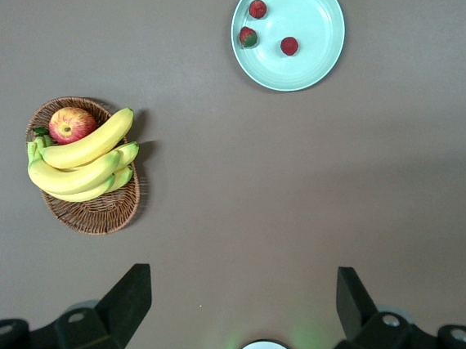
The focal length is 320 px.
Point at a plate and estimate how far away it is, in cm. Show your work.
Pixel: (304, 10)
Endpoints: (231, 31), (344, 31)
Apparent size = 344 - 231 = 113 px
Actual size ~ 19.8 cm
Distance from the camera = focal length * actual size / apparent size = 320 * 19.8 / 113 = 56.1 cm
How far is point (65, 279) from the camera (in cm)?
70.9
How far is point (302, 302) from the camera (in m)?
0.694
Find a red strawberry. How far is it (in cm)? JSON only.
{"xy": [257, 9], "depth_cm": 54.5}
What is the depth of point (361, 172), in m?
0.626
